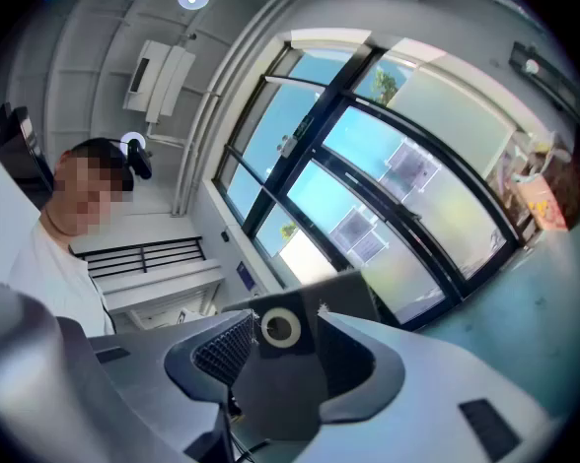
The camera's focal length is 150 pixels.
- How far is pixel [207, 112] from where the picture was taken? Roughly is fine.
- 225 cm
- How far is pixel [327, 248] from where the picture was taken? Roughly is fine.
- 175 cm
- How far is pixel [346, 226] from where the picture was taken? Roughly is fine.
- 160 cm
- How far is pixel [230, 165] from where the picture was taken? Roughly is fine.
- 295 cm
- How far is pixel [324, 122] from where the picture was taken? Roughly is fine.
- 162 cm
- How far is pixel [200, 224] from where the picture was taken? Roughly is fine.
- 320 cm
